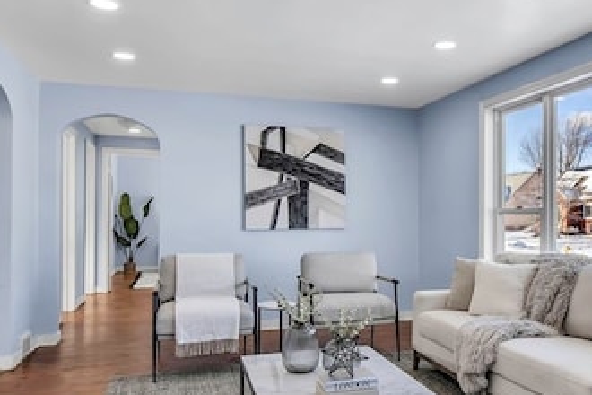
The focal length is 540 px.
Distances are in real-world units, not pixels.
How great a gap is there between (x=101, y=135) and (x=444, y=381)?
21.8 ft

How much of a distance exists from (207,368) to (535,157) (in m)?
3.11

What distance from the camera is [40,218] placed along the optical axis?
5094 millimetres

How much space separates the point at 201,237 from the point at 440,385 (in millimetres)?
2837

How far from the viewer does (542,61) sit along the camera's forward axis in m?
3.96

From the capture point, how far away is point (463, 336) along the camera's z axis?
3175 millimetres

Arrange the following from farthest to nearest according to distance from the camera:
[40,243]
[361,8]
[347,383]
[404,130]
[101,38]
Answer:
[404,130], [40,243], [101,38], [361,8], [347,383]

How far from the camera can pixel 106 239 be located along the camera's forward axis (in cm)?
913

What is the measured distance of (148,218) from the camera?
1137 cm

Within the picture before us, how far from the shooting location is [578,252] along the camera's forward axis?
3.72 m

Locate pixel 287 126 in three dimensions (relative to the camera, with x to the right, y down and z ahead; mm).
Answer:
(-56, -725, 5701)

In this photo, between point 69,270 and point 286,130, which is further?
point 69,270

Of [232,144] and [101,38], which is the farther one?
[232,144]

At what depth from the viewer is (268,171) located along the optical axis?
5.62m

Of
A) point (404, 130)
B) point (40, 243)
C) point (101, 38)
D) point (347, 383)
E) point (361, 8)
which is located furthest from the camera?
point (404, 130)

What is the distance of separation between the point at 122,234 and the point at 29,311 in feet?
20.5

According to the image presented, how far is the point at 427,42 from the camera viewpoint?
3.80m

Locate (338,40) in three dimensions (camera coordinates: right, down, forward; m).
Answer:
(0.31, -1.09, 3.83)

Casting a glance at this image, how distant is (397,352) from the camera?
439cm

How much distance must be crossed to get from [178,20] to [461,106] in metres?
2.84

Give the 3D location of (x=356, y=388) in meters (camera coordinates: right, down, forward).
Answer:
(0.27, 0.84, 2.30)

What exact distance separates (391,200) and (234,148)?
1.81m

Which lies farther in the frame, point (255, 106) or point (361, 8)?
point (255, 106)
